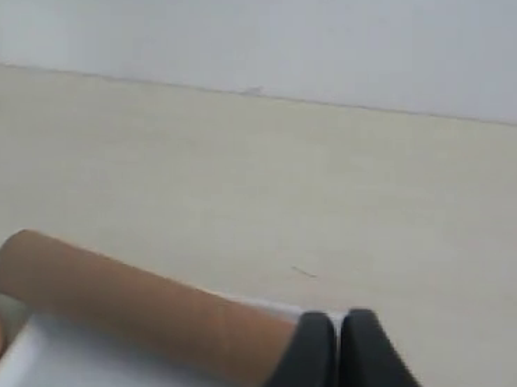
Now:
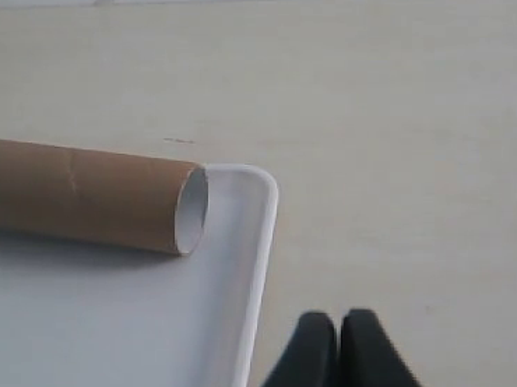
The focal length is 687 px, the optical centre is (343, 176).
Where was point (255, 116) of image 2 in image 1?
[368, 256]
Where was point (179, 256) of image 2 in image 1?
out of view
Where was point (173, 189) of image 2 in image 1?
hidden
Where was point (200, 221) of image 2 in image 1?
hidden
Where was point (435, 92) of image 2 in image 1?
out of view
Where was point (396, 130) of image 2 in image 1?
[488, 297]
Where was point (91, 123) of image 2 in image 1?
[234, 238]
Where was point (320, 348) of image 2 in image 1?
on the gripper
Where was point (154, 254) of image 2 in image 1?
out of view
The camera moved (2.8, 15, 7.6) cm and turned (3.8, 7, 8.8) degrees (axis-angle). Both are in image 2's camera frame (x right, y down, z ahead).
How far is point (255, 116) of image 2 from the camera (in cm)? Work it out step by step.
Same point in image 1: (368, 256)
Lens distortion: small
Corrected for the turn = (368, 256) rotated by (-3.8, -7, -8.8) degrees = (300, 304)
Disparity in y = 304 - 116 = 188 px
Pixels from centre = 304 - 176 = 128 px
Depth = (focal length × move down - pixels from centre × move ahead) / disparity = (687 × 15 - 128 × 7.6) / 188 = (10305 - 972.8) / 188 = 9332.2 / 188 = 49.6 cm
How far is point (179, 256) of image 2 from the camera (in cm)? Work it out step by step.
Same point in image 1: out of view, so can't triangulate
Depth by eye ≈ 37.7 cm
